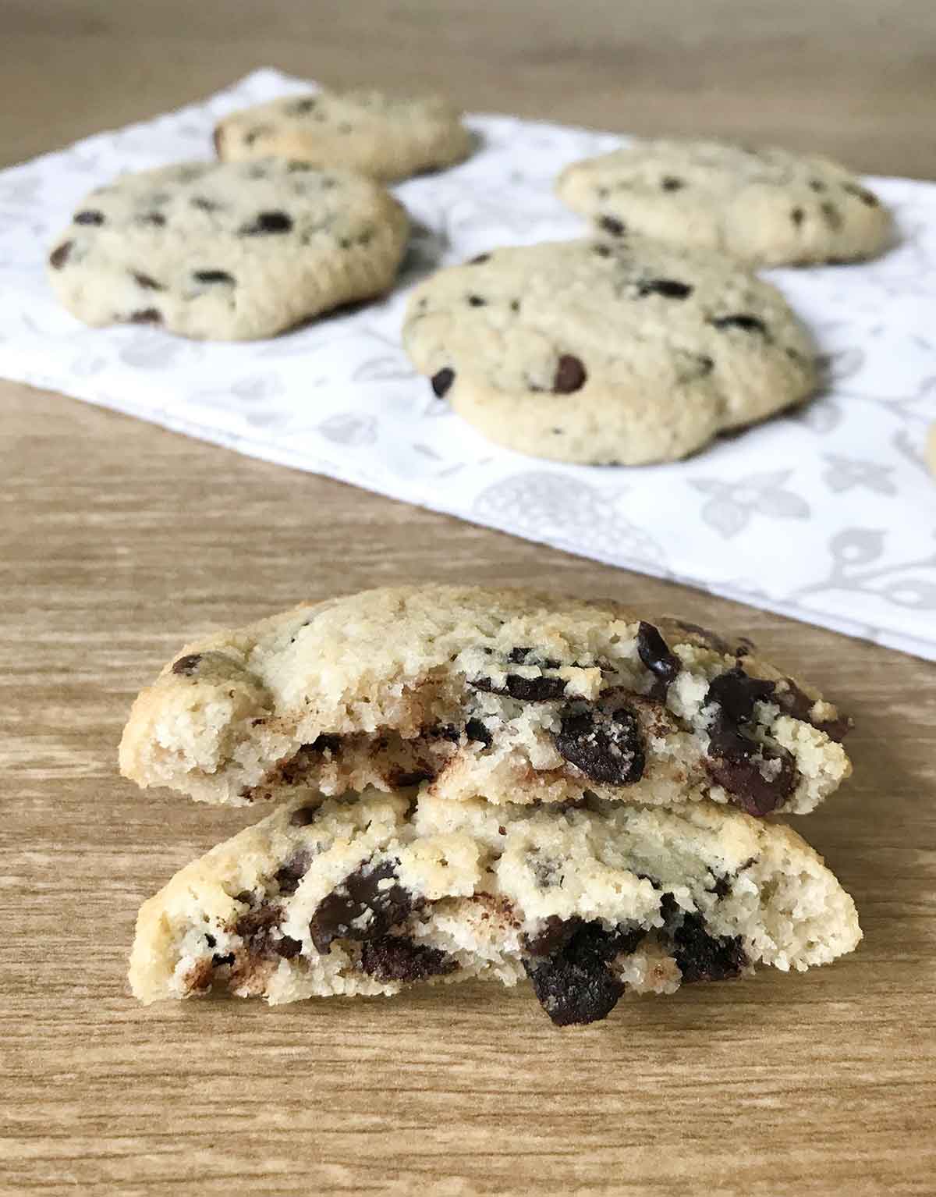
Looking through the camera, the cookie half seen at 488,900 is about 0.185 metres away.
